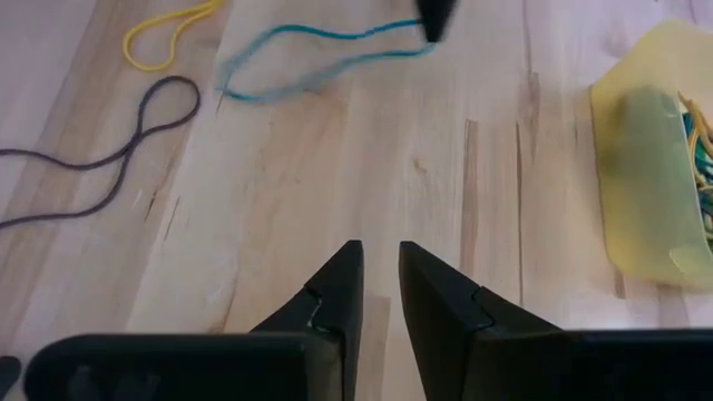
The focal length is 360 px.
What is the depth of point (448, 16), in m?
0.213
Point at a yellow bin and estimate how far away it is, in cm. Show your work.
Pixel: (653, 156)
Edges: (651, 30), (651, 280)
Span in pixels = 280 - 30 = 250 px
Real span ~ 17.9 cm
Depth = focal length * real span / span in pixels = 360 * 17.9 / 250 = 25.8 cm
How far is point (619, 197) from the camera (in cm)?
25.9
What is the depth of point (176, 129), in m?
0.210
